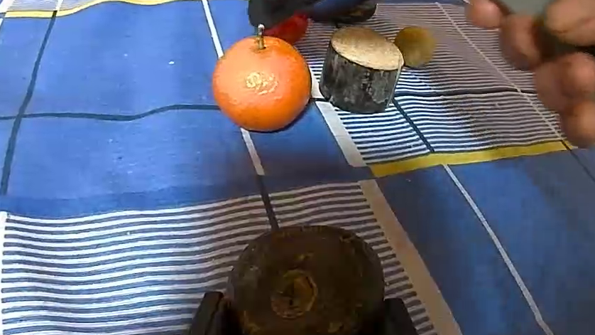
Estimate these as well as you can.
1. Of the orange near (261, 82) or the small yellowish fruit near (416, 47), which one would someone be wrong to call the one on the right in this photo?
The orange.
2. If the image is revealed gradually from the bottom up, which of the dark brown round fruit near (306, 301) or the orange near (261, 82) appears last?
The orange.
3. If a scanner bar swept this photo starting at its right side, which would it pass over later, the orange near (261, 82) or the small yellowish fruit near (416, 47)?
The orange.
4. Suppose you list the objects from nearest to farthest relative to the camera. Is the dark brown round fruit near (306, 301) listed earlier than the orange near (261, 82)?
Yes.
5. Ranking the objects by how close they appear to the image's bottom edge, closest first, does the dark brown round fruit near (306, 301) rank above the orange near (261, 82)?
Yes.
